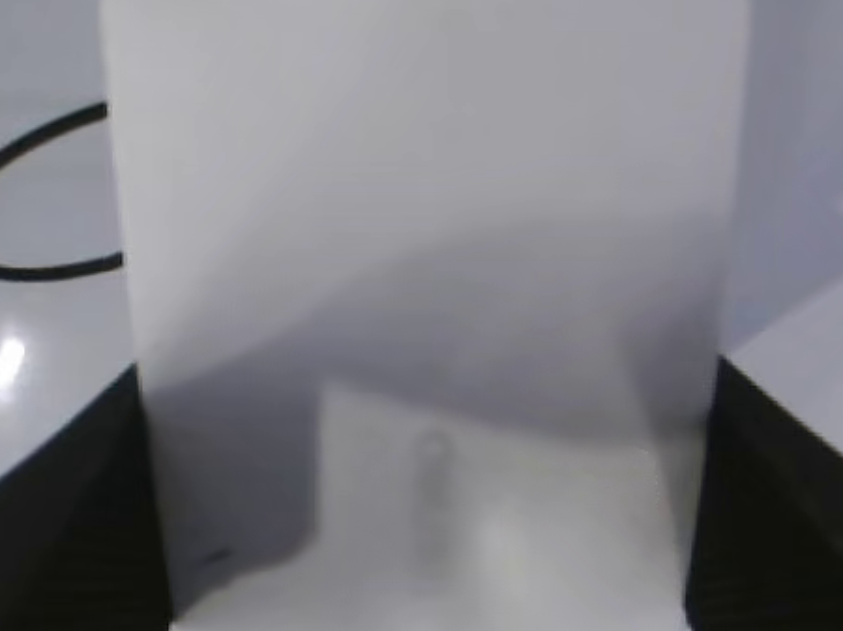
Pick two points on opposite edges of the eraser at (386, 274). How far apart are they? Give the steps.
True span ≈ 5.9 cm
Edge pixels: (128, 274), (724, 274)
Span in the image = 724 - 128 = 596 px
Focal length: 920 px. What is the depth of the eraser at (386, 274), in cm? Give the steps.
Distance = focal length × true span / span in the image = 920 × 5.9 / 596 = 9.1 cm
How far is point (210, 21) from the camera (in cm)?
8.4
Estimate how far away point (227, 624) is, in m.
0.105
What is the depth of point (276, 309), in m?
0.092
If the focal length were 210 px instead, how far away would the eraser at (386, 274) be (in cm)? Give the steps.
Distance = focal length × true span / span in the image = 210 × 5.9 / 596 = 2.1 cm
